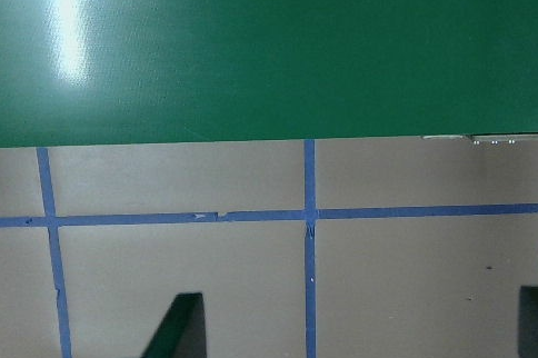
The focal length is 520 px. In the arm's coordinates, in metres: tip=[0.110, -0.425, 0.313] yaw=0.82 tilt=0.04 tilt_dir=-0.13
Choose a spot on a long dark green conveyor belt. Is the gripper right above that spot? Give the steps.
Long dark green conveyor belt: pixel (178, 42)
Spot straight below the gripper: (329, 143)
Gap right in the picture ≈ -0.113 m
Gap up in the picture ≈ 0.081 m
Picture right, in the arm's axes = (cos(yaw), sin(yaw)) = (cos(0.82), sin(0.82)) = (0.682, 0.731)
Picture up, in the arm's axes = (-sin(yaw), cos(yaw)) = (-0.731, 0.682)
Move = gap right * picture right + gap up * picture up = -0.113 * (0.682, 0.731) + 0.081 * (-0.731, 0.682) = (-0.136, -0.027) m
Goal = tip + move = (0.110, -0.425) + (-0.136, -0.027) = (-0.026, -0.452) m
Length of the move = sqrt((-0.136)^2 + (-0.027)^2) = 0.139 m
Lined up (within 0.02 m)? 0.139 >= 0.02, so no
